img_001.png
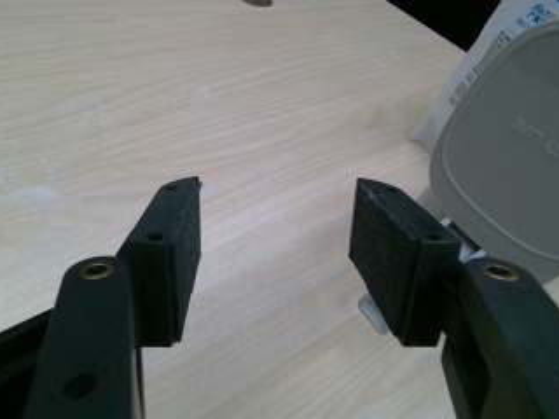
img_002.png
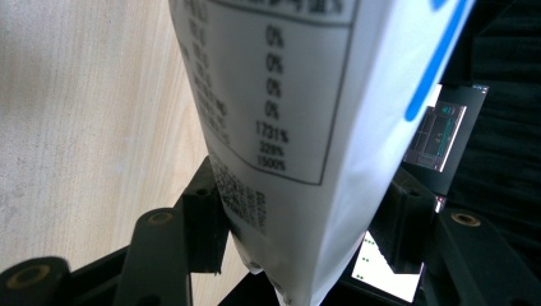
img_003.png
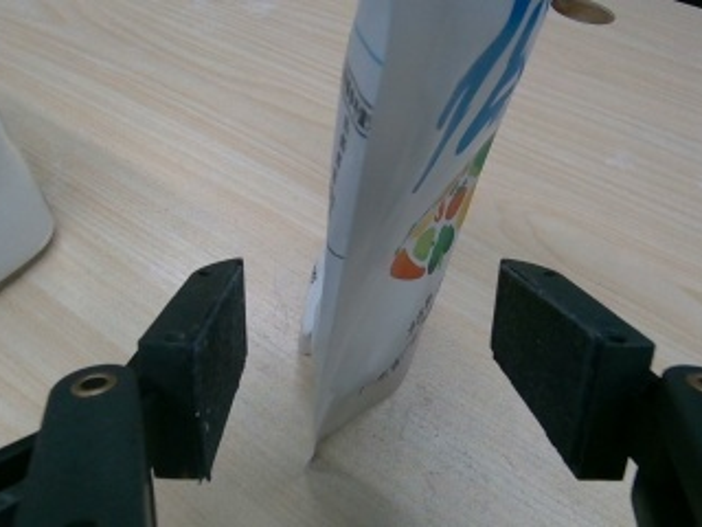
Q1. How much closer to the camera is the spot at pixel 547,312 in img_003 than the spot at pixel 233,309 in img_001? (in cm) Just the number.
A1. 13.5

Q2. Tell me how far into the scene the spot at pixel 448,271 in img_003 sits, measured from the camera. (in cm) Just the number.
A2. 19.0

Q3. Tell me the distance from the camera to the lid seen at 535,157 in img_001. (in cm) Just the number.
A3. 13.9

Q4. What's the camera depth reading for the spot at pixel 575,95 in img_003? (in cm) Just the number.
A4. 29.1

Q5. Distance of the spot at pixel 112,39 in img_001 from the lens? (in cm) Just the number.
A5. 36.7

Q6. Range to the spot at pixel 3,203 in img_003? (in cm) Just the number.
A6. 15.1

